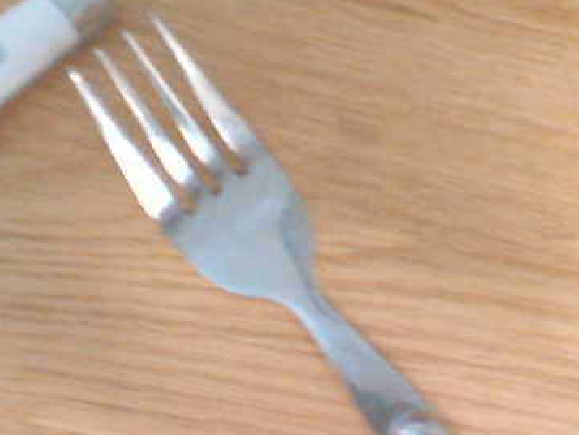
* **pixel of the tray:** No tray in this image.
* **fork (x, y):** (261, 239)
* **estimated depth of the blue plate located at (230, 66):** No blue plate in view.
